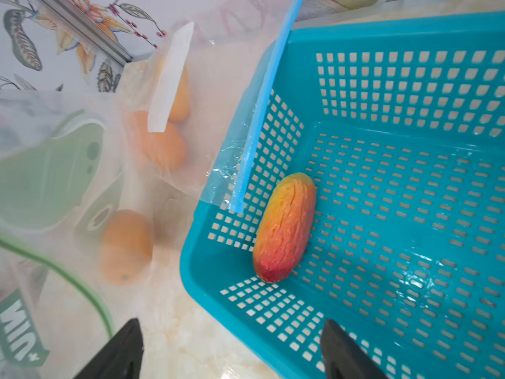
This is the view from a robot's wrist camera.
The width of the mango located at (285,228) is 53 mm.
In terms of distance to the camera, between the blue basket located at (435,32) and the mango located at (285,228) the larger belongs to the mango.
